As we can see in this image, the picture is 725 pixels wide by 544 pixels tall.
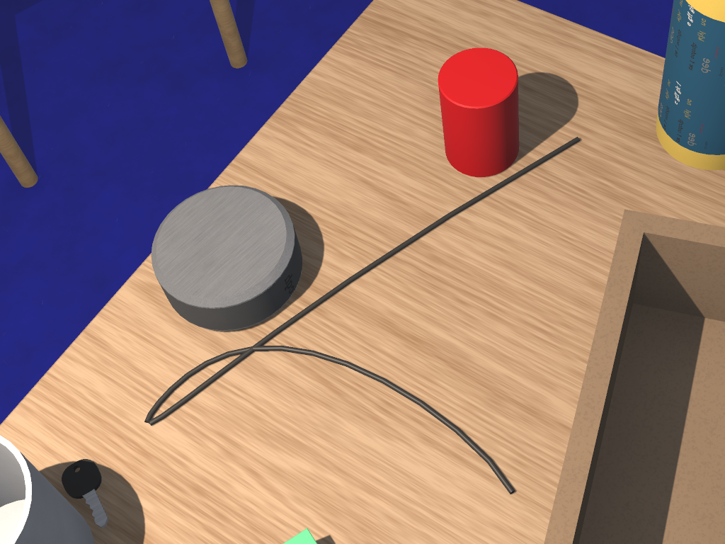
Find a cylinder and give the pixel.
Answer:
(480,111)

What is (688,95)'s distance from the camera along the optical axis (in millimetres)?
639

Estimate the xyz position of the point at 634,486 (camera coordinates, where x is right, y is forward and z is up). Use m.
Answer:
(0.139, 0.582, -0.110)

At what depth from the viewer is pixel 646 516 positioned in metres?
0.573

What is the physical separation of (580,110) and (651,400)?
0.205 metres

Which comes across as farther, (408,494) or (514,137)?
(514,137)

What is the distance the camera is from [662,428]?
59.7 cm

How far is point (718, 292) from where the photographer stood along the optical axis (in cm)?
60.3

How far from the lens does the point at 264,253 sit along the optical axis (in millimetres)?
649

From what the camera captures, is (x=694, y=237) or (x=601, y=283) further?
(x=601, y=283)

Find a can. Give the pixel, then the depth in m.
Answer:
(227, 257), 0.650 m

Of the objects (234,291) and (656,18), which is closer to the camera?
(234,291)

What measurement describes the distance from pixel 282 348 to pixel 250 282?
4.3 cm

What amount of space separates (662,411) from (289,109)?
312 mm

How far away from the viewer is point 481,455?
0.602 meters

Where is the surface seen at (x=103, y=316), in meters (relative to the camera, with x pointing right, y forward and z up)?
(-0.156, 0.682, -0.027)

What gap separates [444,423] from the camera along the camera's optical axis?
2.017ft

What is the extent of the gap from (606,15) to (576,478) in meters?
1.395

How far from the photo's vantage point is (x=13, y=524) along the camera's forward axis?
61.3cm
